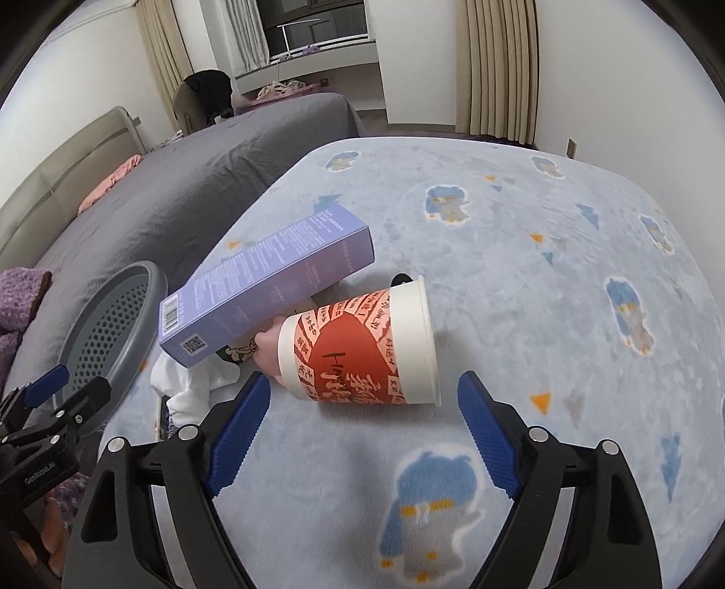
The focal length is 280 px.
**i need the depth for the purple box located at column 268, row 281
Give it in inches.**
Approx. 6.1 inches

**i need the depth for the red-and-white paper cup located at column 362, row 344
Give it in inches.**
Approx. 5.0 inches

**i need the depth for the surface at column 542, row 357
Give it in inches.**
Approx. 6.5 inches

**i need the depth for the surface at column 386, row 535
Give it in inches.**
Approx. 4.6 inches

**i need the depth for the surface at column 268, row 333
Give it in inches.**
Approx. 6.3 inches

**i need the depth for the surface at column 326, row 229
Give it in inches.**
Approx. 6.8 inches

